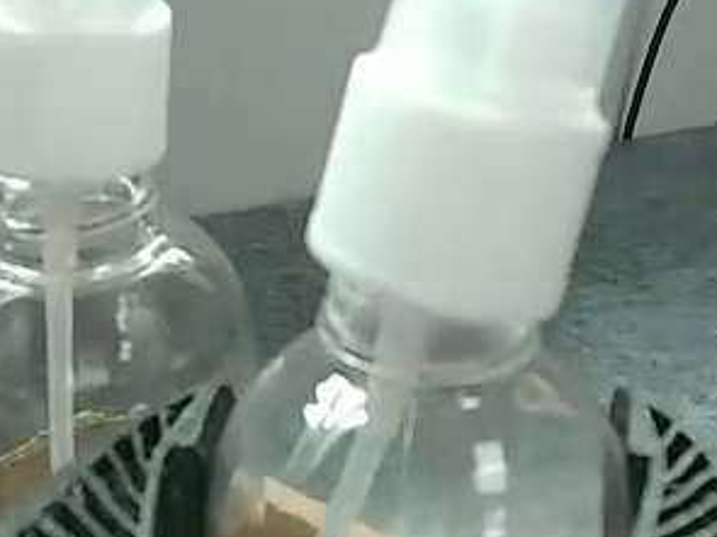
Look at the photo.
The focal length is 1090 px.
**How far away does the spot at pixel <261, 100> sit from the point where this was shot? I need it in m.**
0.354 m.

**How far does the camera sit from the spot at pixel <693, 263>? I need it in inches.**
13.1 in.

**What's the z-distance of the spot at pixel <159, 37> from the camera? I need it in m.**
0.115 m.

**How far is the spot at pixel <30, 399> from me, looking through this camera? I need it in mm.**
129 mm.

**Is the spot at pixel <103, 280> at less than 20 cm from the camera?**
Yes.

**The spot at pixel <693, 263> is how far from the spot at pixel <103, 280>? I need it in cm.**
24.6 cm.

